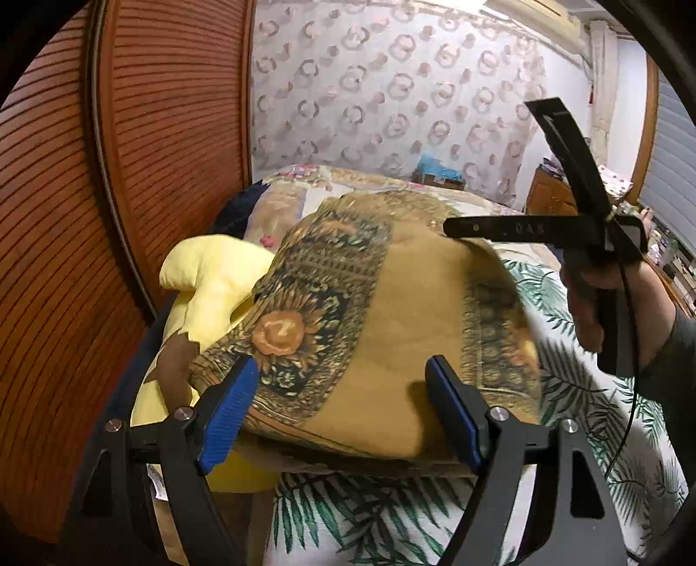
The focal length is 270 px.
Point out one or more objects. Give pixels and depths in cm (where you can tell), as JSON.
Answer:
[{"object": "yellow plush toy", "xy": [214, 282], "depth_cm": 29.9}, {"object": "palm-leaf sheet", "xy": [586, 413]}, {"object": "mustard-gold garment", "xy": [412, 314], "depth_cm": 13.8}]

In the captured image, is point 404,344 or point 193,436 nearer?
point 193,436

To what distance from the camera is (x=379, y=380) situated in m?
0.113

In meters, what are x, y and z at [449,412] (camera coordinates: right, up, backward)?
(0.038, -0.041, -0.081)

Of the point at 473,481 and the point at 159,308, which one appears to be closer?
the point at 473,481

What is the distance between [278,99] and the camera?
1.513 metres

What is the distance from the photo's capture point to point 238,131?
841 mm

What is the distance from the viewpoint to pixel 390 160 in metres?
1.776

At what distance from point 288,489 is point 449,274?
156mm

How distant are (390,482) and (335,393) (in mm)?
65

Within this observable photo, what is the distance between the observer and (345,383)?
0.112m

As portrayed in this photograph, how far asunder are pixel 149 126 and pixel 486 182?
2130mm

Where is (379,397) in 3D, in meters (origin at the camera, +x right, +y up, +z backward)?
(0.016, -0.044, -0.106)

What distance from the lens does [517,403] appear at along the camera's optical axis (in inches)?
3.79

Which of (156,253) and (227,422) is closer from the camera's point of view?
(227,422)

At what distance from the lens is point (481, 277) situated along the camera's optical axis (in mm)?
158

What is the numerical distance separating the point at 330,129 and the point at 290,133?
0.976 ft

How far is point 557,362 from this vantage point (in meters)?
0.178
